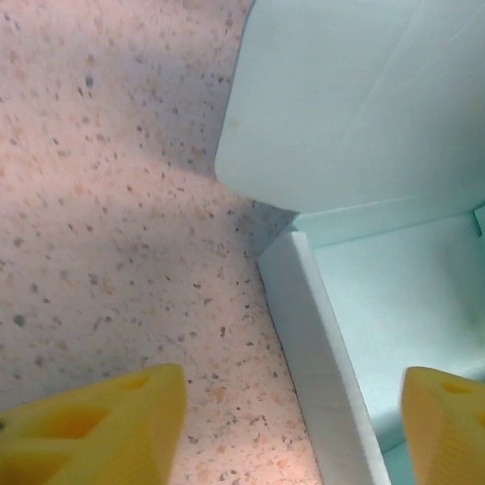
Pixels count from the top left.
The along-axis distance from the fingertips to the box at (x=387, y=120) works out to 2 in.
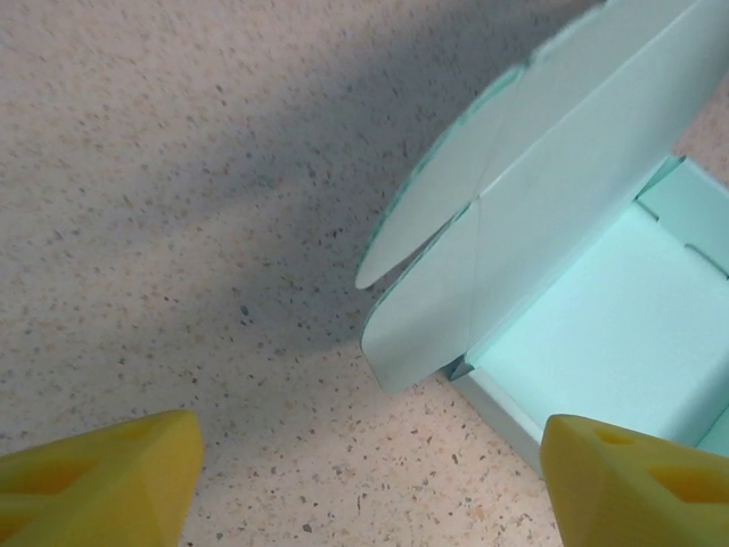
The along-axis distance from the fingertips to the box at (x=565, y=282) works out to 5 in.
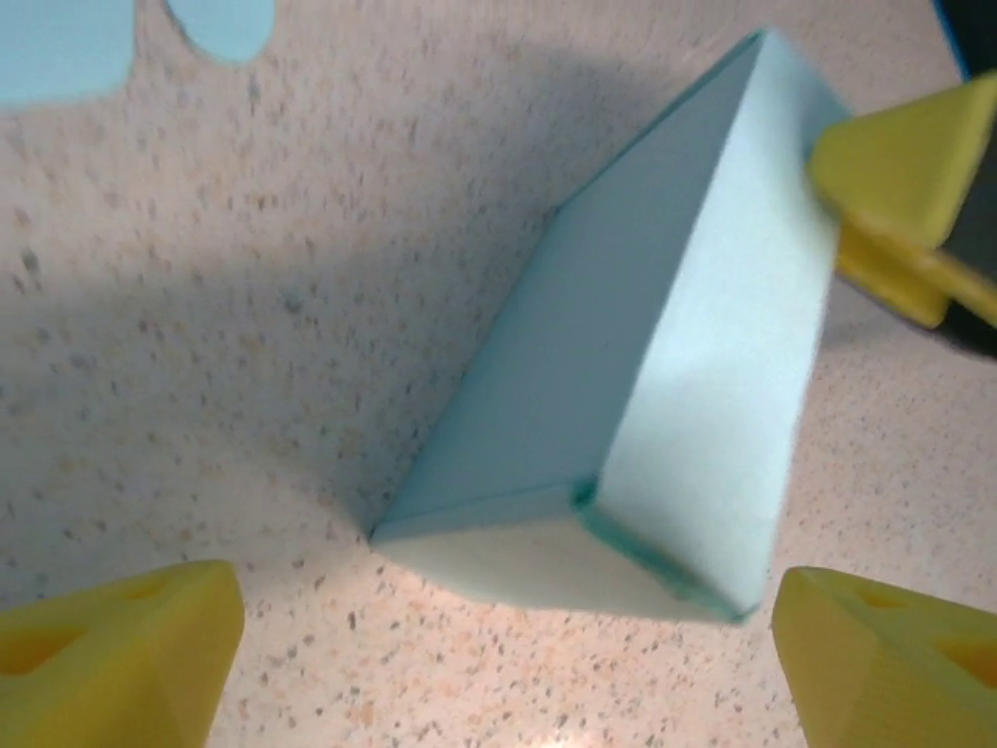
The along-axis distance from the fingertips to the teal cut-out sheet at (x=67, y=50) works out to 5 in.
